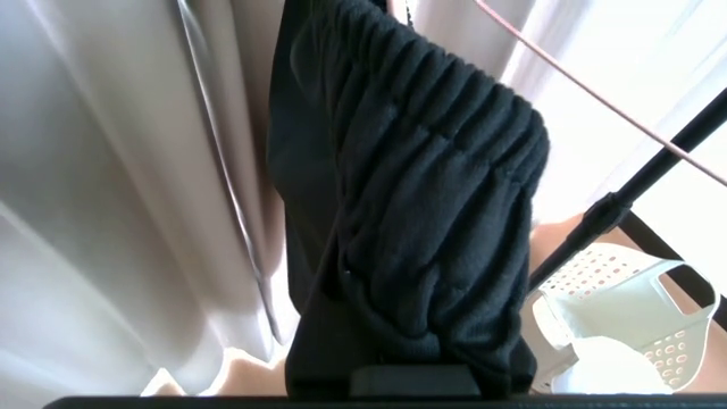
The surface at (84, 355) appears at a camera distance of 641 millimeters.
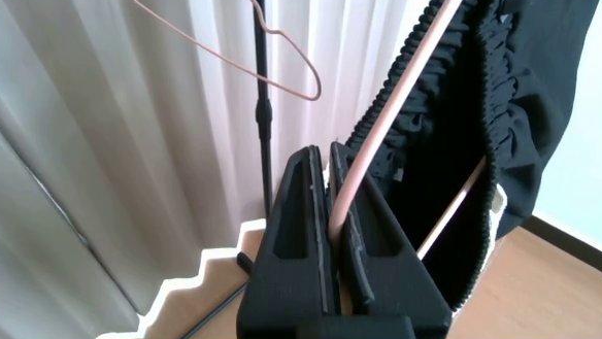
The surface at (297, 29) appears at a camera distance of 947 millimeters.
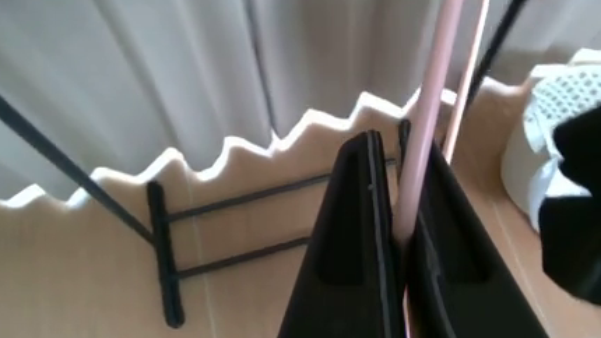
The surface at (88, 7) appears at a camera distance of 787 millimeters.
